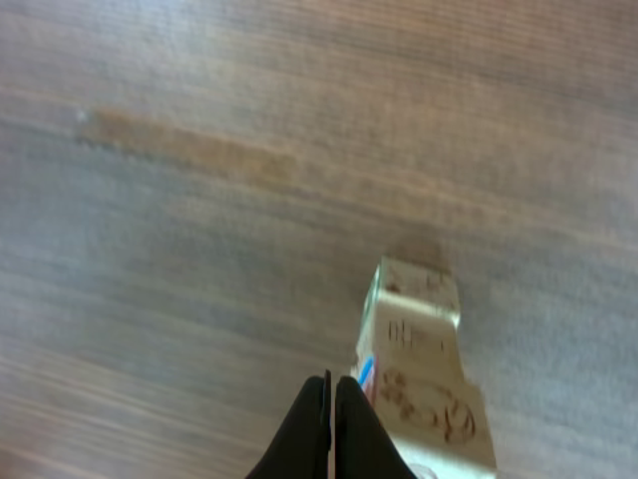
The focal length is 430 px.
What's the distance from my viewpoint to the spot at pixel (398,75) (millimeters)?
147 mm
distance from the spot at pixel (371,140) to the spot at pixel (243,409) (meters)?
0.154 m
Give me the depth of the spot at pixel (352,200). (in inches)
6.6 in
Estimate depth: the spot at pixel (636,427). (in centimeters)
18.8 cm
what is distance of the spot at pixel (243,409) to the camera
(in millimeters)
226 mm
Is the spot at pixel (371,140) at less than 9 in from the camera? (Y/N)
Y
